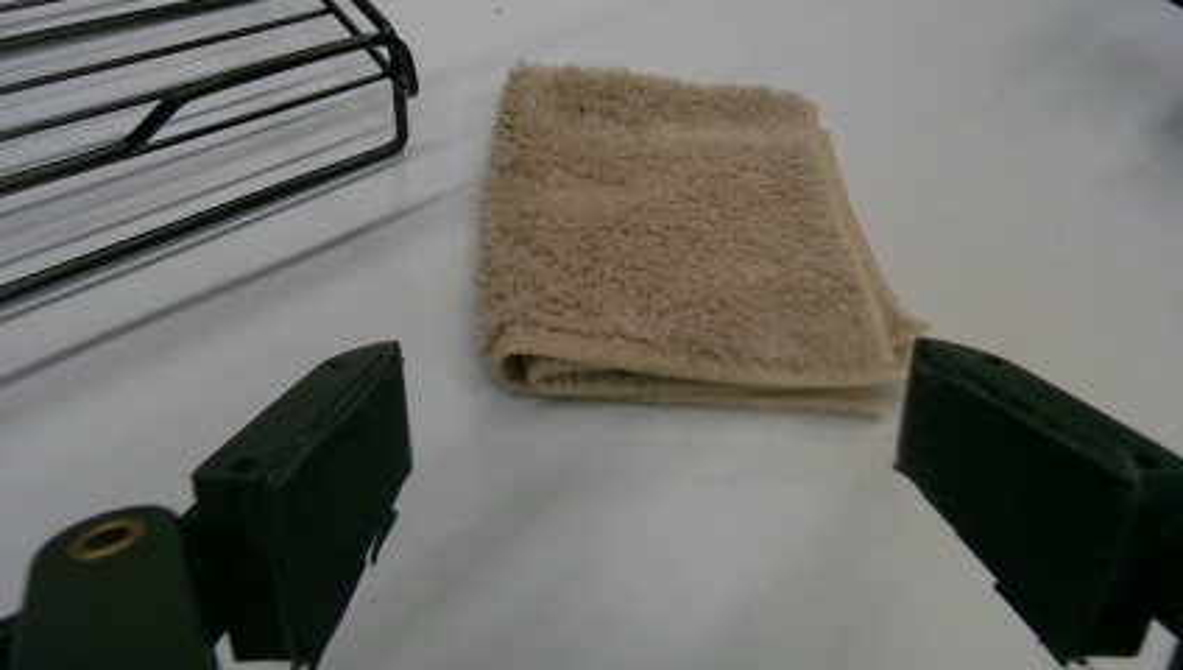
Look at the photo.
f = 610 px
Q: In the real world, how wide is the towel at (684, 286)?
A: roughly 12.6 cm
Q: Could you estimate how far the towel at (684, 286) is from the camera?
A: roughly 17.8 cm
